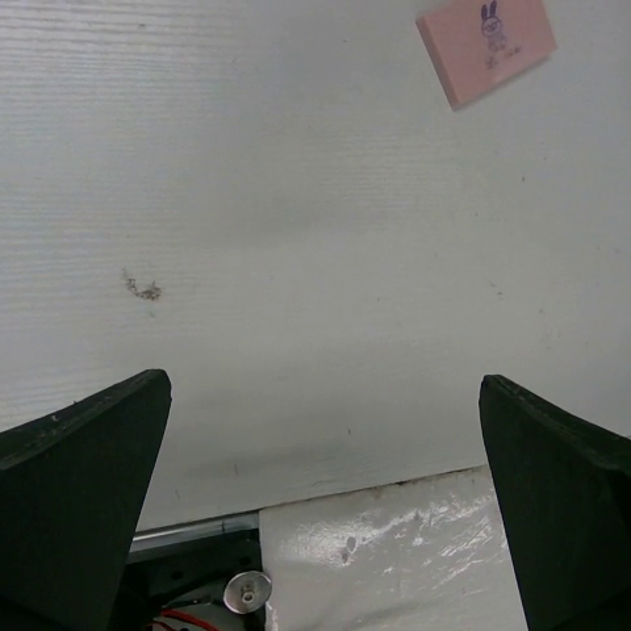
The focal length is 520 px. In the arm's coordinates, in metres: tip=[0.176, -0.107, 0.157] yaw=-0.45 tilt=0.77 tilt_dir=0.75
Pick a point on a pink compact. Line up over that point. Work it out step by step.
Pink compact: at (481, 42)
Spot straight below the gripper: (245, 309)
Error right in the image ≈ 0.134 m
Error up in the image ≈ 0.148 m
Image right, in the arm's axes = (cos(yaw), sin(yaw)) = (cos(-0.45), sin(-0.45)) = (0.900, -0.435)
Image up, in the arm's axes = (-sin(yaw), cos(yaw)) = (0.435, 0.900)
Move = error right × image right + error up × image up = 0.134 × (0.900, -0.435) + 0.148 × (0.435, 0.900) = (0.185, 0.075) m
Target = tip + move = (0.176, -0.107) + (0.185, 0.075) = (0.361, -0.032) m
Distance to move = √(0.185² + 0.075²) = 0.200 m
Lined up already (within 0.02 m)? 0.200 ≥ 0.02, so no
